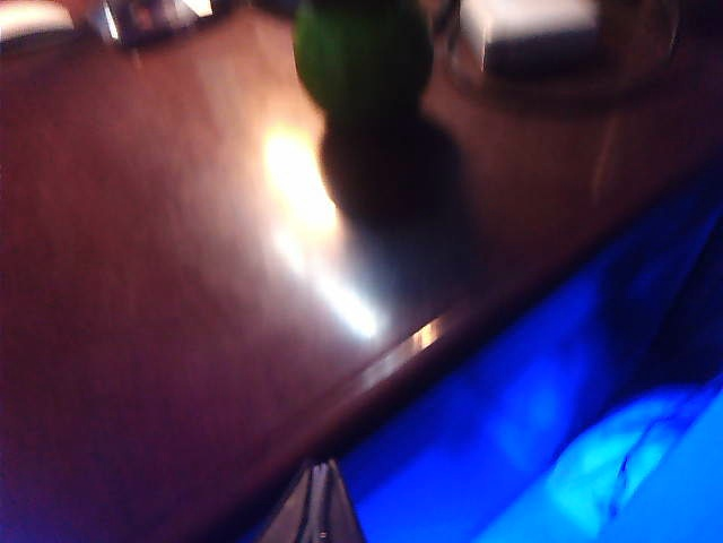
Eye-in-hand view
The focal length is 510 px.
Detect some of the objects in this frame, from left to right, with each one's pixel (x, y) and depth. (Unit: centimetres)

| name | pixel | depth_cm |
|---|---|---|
| green ball | [363, 62] | 26.6 |
| white box | [504, 34] | 33.8 |

